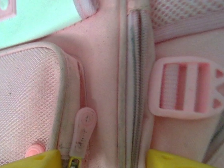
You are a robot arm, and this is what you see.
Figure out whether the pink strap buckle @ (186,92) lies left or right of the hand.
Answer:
Right.
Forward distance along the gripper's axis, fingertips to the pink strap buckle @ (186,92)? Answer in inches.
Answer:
0.3 inches.
